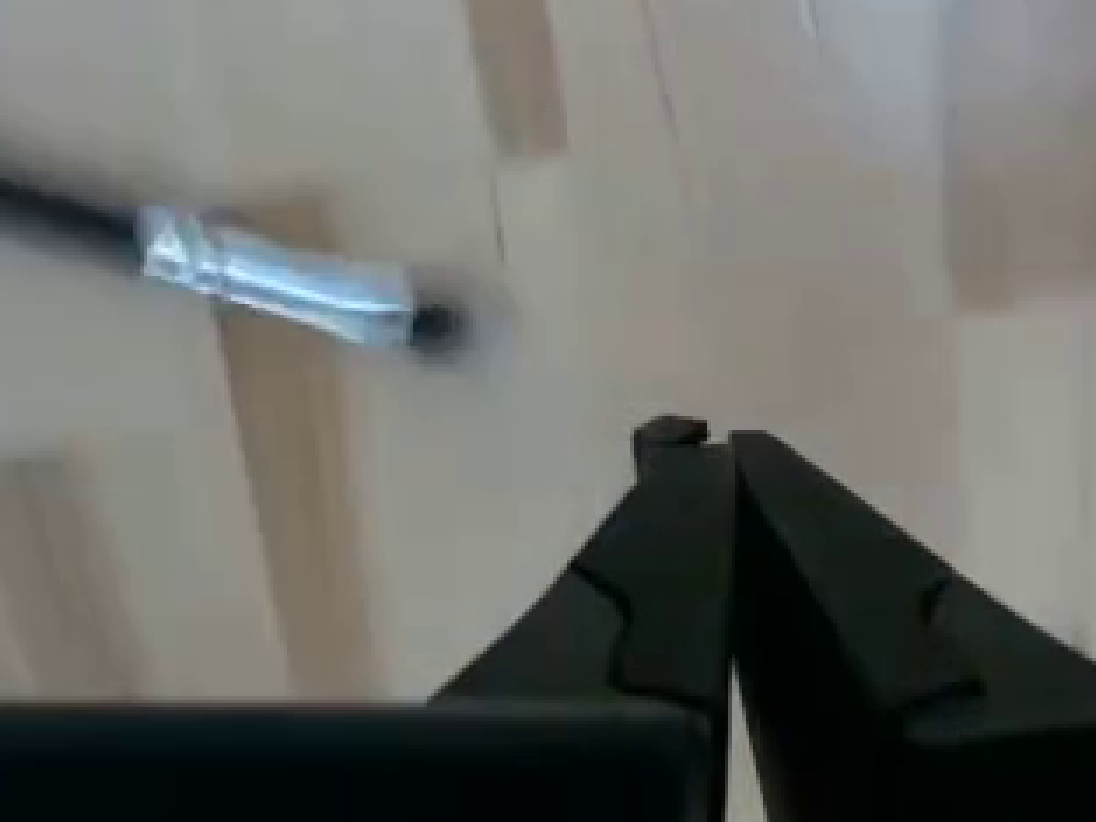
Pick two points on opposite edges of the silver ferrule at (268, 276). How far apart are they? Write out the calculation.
Actual span ≈ 3.1 cm
Edge pixels: (142, 243), (413, 314)
Apparent span = √((413 - 142)² + (314 - 243)²) = 280 px
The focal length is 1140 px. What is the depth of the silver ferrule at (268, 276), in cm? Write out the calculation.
Depth = focal length · actual span / apparent span = 1140 · 3.1 / 280 = 12.6 cm
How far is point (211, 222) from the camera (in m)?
0.126
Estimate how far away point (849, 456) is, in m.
0.137
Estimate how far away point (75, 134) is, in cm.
12.3
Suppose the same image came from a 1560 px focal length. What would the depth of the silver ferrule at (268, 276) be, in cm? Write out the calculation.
Depth = focal length · actual span / apparent span = 1560 · 3.1 / 280 = 17.3 cm
